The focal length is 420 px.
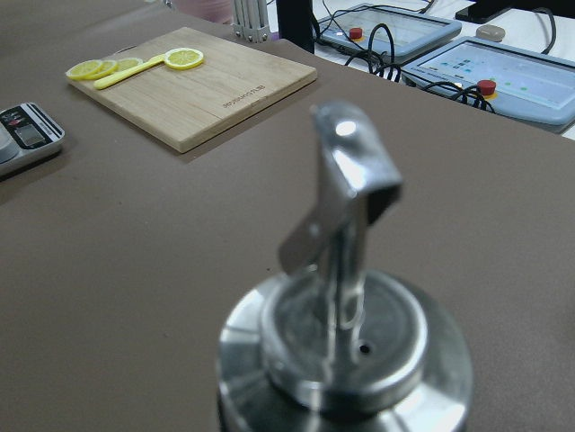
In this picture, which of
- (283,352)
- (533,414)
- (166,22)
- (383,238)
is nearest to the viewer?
(283,352)

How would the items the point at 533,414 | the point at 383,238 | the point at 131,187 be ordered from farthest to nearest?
the point at 131,187
the point at 383,238
the point at 533,414

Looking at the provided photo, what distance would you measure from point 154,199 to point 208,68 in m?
0.280

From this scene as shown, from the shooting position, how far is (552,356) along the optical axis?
272 mm

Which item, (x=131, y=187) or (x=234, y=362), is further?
(x=131, y=187)

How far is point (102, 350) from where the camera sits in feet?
0.995

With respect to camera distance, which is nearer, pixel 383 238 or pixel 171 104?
pixel 383 238

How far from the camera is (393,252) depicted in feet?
1.148

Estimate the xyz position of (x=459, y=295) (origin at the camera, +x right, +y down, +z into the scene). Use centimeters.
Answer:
(12.9, 6.1, 31.3)

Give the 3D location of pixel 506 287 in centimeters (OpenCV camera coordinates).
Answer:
(16.5, 5.5, 31.5)

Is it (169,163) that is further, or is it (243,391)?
(169,163)

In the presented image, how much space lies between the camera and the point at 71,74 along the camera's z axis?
0.636 meters

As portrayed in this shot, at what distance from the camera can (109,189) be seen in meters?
0.448

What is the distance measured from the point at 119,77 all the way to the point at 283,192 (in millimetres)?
355

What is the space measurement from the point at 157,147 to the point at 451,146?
340mm

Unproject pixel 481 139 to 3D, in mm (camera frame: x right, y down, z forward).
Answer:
(212, -82, 458)

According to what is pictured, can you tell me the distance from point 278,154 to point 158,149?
147mm

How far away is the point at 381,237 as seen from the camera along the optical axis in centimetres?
36.4

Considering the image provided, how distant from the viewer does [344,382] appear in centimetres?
12.4

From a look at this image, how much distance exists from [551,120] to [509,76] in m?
0.151

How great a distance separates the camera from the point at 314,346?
13.2 centimetres

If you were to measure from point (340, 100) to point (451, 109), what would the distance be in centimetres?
14.0

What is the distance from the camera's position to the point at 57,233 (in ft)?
1.319
